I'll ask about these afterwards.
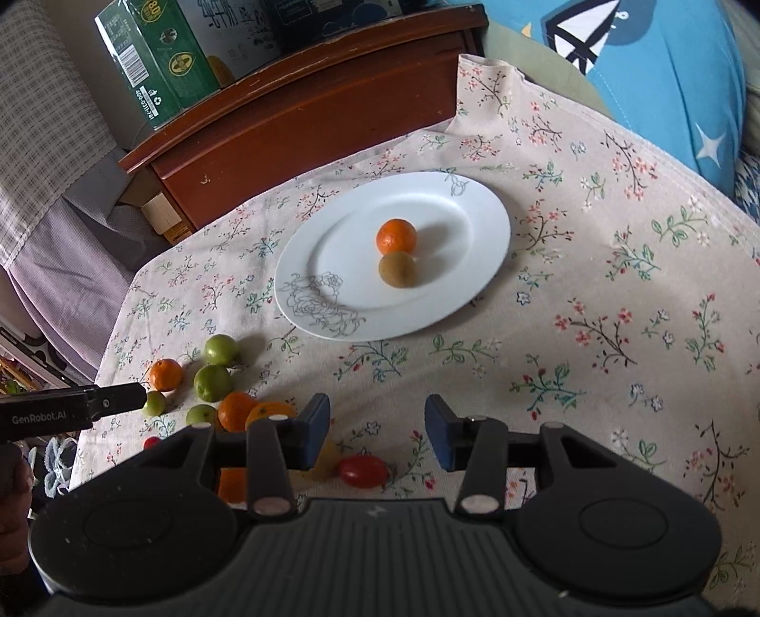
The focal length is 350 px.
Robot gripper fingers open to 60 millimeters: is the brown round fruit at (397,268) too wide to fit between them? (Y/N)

N.

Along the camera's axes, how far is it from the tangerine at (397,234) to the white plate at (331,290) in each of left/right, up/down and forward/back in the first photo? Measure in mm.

53 left, then 41 down, then 24 forward

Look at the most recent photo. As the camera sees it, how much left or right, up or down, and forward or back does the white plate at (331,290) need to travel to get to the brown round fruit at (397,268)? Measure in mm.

52 right, then 12 up, then 38 back

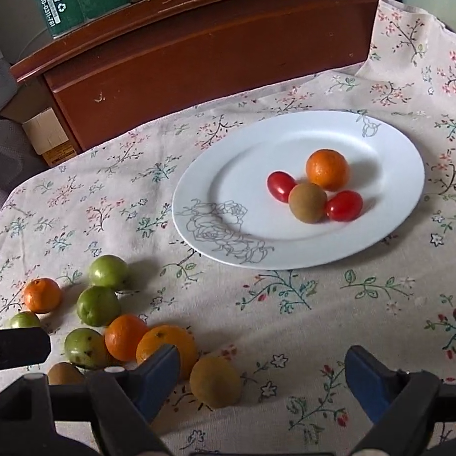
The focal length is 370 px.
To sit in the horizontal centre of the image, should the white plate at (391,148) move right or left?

left

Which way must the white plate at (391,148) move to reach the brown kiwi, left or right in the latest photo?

left

